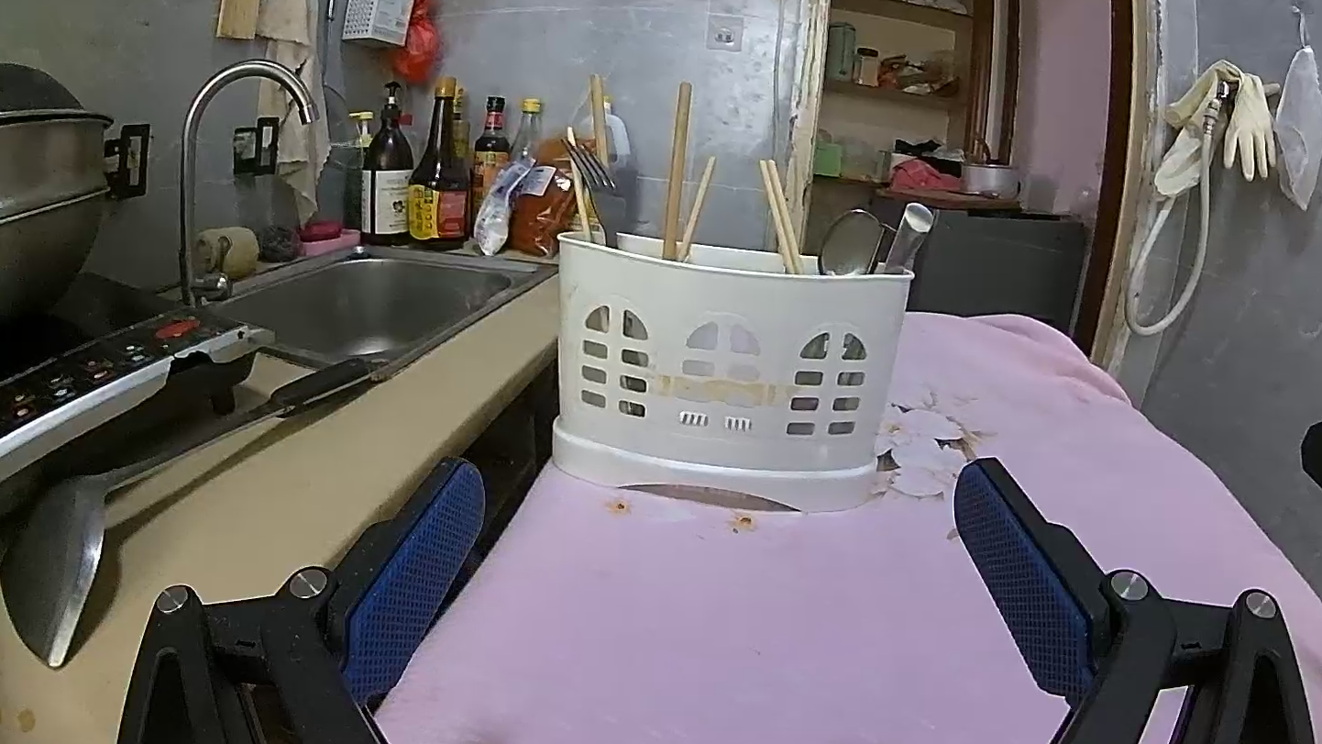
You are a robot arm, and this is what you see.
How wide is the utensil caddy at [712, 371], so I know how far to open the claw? 175 mm.
